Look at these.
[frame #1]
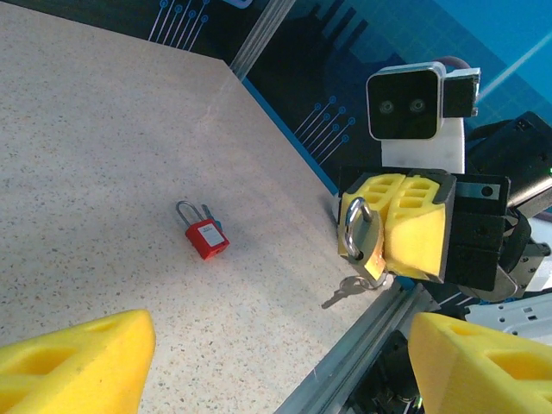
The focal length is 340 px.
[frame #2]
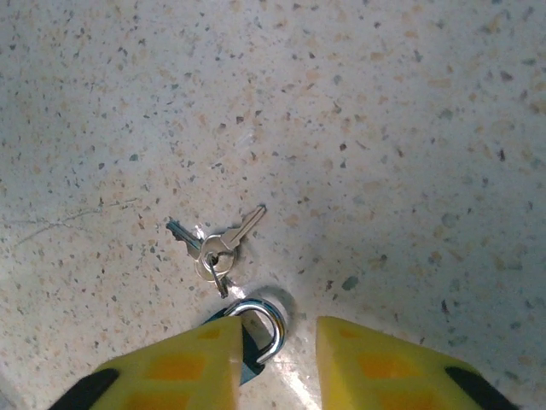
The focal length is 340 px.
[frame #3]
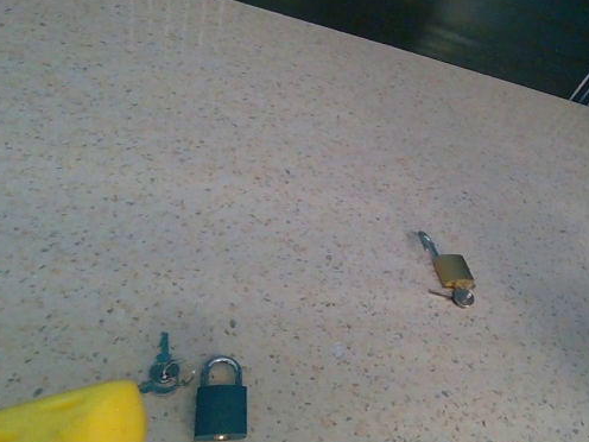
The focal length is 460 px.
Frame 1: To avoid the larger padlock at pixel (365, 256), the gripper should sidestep left.
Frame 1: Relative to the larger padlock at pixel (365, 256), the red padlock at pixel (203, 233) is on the left in the image.
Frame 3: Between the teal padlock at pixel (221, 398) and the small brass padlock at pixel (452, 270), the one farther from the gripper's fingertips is the small brass padlock.
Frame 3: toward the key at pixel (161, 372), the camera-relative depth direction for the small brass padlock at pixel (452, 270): closer
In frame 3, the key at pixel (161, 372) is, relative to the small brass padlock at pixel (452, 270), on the left.
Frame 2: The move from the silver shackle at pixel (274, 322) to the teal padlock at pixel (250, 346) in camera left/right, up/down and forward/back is 0.008 m to the left, 0.010 m down and 0.005 m forward.
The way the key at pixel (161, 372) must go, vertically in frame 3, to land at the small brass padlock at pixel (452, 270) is up.
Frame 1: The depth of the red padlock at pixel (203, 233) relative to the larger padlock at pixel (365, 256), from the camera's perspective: farther.
